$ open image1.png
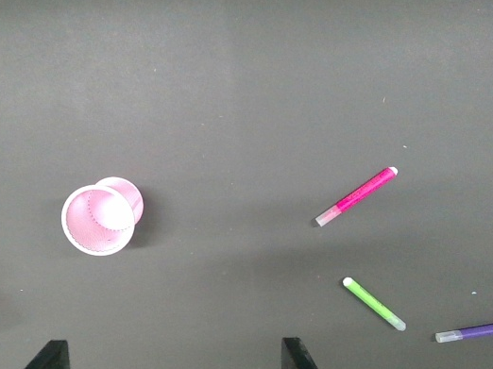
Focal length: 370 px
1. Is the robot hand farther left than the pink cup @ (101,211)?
nope
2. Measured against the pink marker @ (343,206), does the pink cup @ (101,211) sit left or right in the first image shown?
left
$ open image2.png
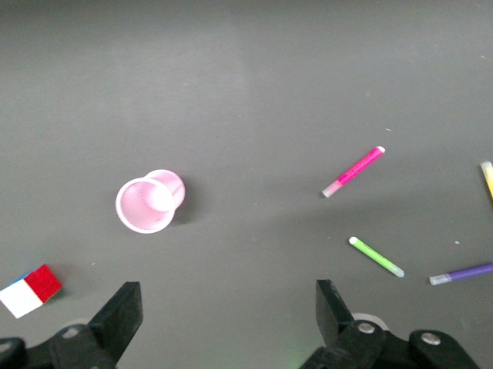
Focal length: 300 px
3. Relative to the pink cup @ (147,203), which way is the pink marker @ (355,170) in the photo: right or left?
right
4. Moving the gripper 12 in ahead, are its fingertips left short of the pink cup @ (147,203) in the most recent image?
yep
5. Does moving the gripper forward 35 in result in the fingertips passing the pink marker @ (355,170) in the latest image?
yep
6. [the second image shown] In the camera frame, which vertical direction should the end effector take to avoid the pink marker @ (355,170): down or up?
down
